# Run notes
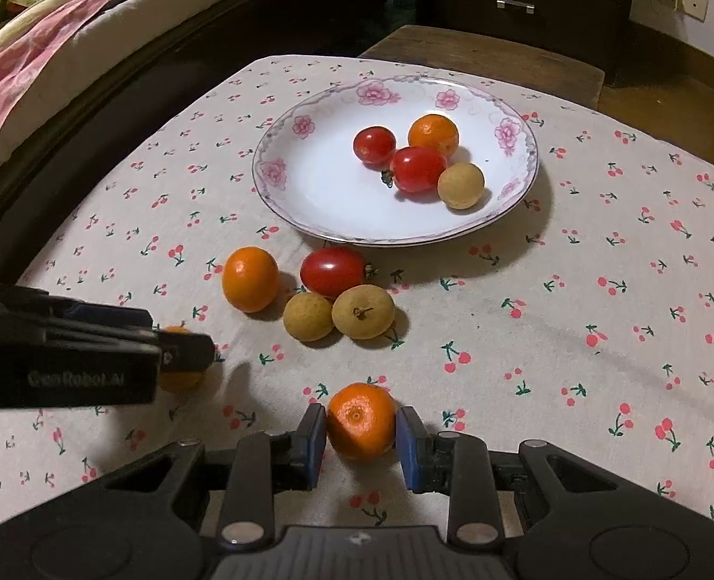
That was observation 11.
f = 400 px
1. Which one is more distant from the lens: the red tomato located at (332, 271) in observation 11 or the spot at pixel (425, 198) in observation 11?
The spot at pixel (425, 198) in observation 11.
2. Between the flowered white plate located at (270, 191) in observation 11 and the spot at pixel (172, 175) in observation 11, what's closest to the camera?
The flowered white plate located at (270, 191) in observation 11.
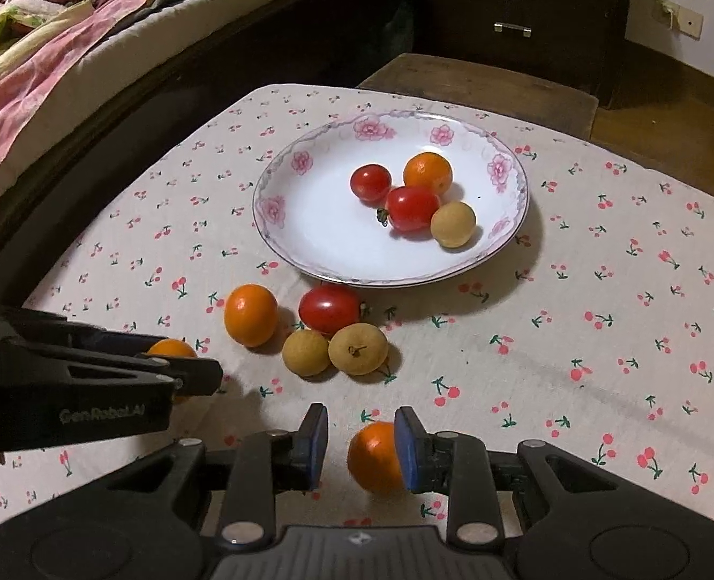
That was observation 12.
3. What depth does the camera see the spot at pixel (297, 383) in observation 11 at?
Roughly 200 mm.
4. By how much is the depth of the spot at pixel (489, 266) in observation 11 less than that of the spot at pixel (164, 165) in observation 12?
156 mm.
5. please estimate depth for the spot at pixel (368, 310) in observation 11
Roughly 190 mm.
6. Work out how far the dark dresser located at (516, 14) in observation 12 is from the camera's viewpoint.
Roughly 748 mm.
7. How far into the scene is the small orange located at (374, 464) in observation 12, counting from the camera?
Roughly 142 mm.
